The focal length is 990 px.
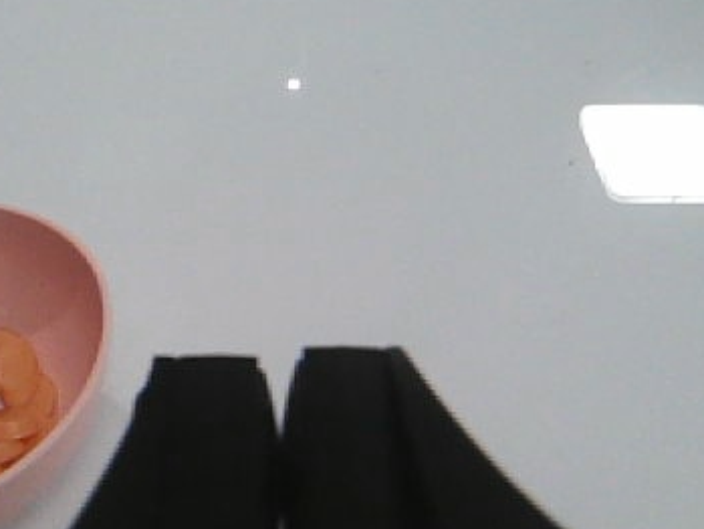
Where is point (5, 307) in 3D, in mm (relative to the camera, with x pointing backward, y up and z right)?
(-374, -17, -132)

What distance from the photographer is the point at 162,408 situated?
99 millimetres

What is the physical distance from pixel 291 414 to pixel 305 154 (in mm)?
386

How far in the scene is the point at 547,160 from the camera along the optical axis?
48.5cm

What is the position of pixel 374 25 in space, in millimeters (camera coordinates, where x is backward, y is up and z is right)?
(-559, 136, 13)

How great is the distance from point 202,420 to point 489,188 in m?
0.384

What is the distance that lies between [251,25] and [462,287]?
0.725 feet

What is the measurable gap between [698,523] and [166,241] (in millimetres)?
230

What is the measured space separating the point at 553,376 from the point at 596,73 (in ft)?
0.677

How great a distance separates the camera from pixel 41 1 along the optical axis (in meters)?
0.563

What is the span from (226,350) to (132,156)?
13.0 cm

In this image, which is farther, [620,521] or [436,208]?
[436,208]

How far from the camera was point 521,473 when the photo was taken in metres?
0.367

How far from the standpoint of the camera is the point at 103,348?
314 millimetres

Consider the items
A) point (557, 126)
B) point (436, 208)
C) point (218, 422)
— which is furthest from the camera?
point (557, 126)

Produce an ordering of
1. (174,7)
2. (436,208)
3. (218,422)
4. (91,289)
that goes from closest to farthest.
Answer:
(218,422)
(91,289)
(436,208)
(174,7)

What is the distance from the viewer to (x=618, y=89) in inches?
20.72

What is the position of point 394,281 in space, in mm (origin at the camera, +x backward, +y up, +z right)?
(-424, -7, 18)

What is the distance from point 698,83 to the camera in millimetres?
534

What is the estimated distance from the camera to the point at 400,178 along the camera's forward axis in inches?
18.49

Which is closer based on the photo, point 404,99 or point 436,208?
point 436,208

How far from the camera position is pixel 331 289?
0.419 metres
